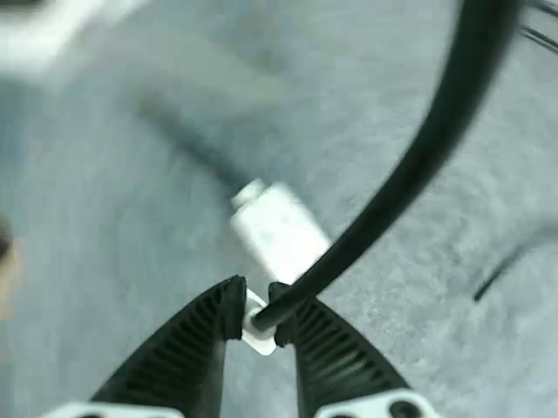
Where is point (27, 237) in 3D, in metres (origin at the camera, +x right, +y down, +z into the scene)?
(-0.119, 0.013, 0.179)

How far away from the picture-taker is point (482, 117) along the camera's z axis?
21.9 cm

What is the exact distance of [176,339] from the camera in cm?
9.5

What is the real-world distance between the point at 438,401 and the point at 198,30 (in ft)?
0.747

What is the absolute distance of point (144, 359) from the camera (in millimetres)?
88

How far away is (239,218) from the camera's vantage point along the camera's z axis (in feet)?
0.616

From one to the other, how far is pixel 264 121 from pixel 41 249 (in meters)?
0.120

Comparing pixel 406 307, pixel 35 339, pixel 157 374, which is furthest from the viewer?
pixel 406 307

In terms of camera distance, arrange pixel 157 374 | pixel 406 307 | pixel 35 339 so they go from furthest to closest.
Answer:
pixel 406 307, pixel 35 339, pixel 157 374

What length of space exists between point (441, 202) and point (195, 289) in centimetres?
13.5

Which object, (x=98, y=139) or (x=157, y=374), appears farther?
(x=98, y=139)

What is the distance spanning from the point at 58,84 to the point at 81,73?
1.1cm

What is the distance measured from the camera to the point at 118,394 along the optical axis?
3.07 inches

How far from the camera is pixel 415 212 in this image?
8.20 inches

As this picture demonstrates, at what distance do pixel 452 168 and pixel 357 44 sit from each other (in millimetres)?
84

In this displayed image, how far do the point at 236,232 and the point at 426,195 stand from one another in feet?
0.336

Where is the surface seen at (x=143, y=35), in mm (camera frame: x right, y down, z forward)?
(-72, -86, 195)

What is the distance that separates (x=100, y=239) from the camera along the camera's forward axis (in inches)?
7.26

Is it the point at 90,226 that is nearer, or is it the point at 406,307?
the point at 90,226

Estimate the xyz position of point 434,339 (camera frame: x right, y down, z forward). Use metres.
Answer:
(0.076, 0.068, 0.206)

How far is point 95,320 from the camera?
0.597 feet

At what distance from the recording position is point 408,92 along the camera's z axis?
0.213 m
